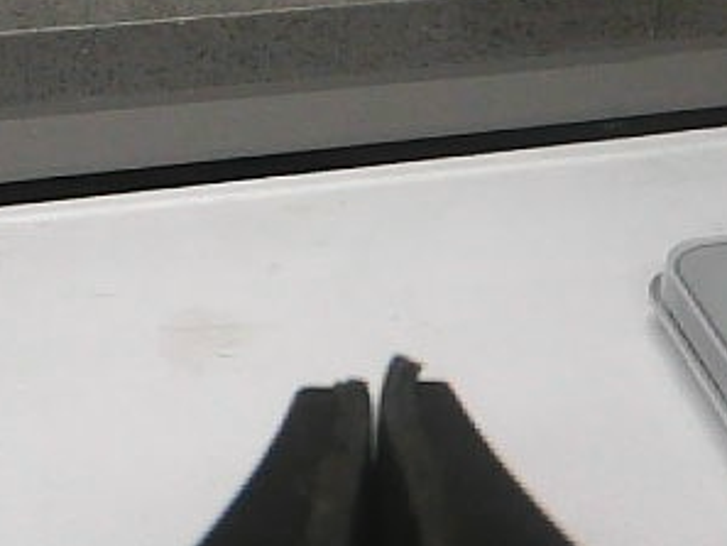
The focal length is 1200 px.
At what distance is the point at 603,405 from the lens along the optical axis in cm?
48.6

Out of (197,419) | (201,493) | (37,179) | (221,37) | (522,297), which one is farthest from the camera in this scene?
(37,179)

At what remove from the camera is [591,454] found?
0.463 m

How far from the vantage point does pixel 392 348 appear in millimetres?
518

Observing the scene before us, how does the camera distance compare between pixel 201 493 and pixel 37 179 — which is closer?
pixel 201 493

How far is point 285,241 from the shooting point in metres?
0.587

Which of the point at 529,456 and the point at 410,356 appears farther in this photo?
the point at 410,356

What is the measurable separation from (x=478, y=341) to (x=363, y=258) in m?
0.081

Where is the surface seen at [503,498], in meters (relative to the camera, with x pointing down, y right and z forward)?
(0.018, 0.011, 0.097)

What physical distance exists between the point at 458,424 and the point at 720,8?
0.562m

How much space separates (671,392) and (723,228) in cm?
13.1

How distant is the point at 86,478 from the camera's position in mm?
458

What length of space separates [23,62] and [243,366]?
0.190 meters

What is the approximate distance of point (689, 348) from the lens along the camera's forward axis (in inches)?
19.18

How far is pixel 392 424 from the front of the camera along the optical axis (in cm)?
11.3

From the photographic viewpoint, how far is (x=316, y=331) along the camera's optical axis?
528 millimetres

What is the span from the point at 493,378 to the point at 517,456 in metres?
0.046

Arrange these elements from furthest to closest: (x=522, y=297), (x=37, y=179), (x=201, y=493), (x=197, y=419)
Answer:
1. (x=37, y=179)
2. (x=522, y=297)
3. (x=197, y=419)
4. (x=201, y=493)

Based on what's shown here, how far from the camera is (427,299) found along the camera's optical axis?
0.545 meters

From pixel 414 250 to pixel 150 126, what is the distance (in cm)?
15.3

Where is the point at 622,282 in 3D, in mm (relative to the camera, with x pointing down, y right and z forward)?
(4, 119, 554)

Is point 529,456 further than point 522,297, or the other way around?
point 522,297

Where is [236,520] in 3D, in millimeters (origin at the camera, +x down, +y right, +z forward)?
(19, -10, 95)
